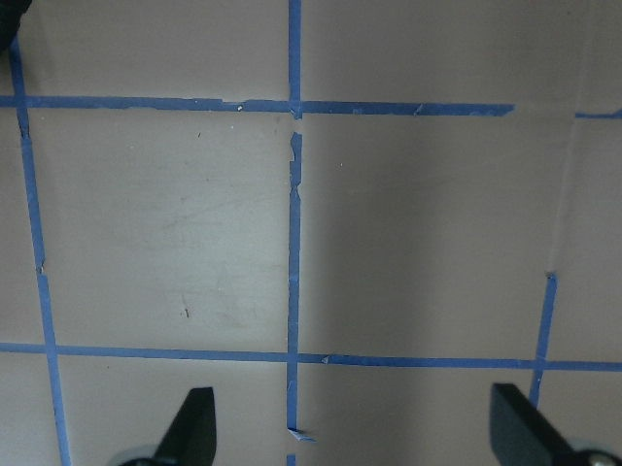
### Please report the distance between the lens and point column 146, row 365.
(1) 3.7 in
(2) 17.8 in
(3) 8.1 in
2

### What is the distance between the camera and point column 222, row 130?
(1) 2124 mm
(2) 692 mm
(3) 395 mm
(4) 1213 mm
3

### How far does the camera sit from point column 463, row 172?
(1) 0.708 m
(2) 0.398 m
2

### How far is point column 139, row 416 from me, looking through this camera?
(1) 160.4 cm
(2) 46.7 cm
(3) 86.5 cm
2

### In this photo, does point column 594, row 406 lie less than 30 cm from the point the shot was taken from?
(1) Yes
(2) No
2

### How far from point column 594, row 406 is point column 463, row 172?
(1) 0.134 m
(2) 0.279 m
2

